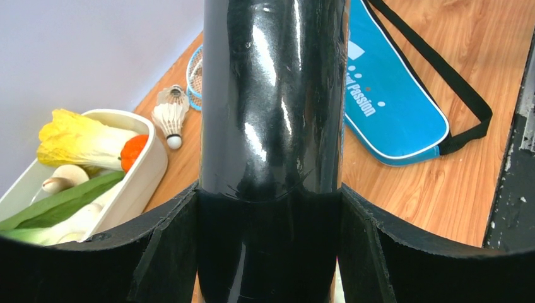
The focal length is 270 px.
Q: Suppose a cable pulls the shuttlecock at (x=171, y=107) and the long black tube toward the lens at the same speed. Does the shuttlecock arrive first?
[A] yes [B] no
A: [B] no
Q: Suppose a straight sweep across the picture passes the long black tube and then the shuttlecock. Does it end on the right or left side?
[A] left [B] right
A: [A] left
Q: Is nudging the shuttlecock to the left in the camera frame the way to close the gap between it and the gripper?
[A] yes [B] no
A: [B] no
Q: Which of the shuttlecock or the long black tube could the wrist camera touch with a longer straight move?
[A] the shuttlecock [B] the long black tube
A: [A] the shuttlecock
